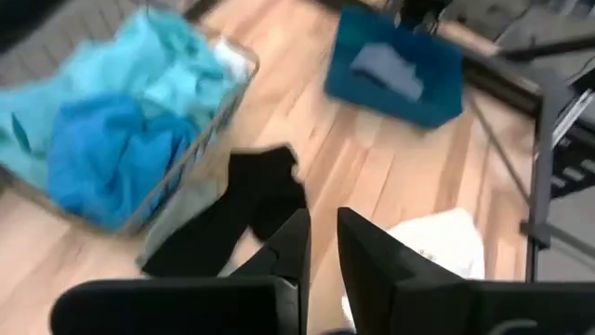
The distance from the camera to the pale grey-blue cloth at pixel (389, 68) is 23.0 inches.
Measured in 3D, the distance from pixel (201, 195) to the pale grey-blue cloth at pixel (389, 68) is 16.7 inches.
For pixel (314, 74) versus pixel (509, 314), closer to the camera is pixel (509, 314).
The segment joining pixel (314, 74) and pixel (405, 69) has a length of 7.6 inches.
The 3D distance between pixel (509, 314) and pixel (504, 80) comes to 31.8 inches.
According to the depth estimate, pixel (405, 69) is 24.3 inches from the camera.
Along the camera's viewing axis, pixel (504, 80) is 26.6 inches out.
